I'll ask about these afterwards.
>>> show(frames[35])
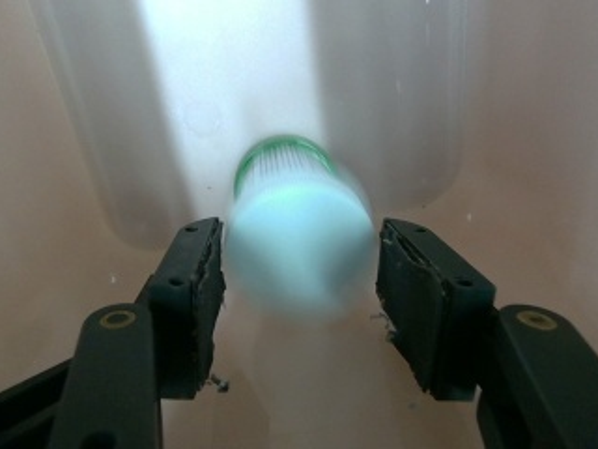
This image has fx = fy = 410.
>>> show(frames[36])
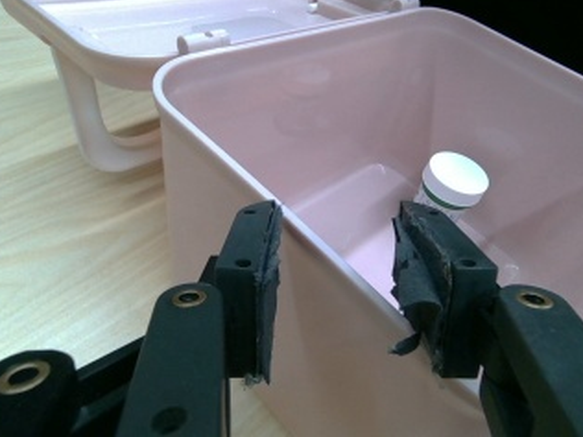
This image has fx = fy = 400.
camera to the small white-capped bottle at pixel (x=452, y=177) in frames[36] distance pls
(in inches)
10.0 inches from the camera.
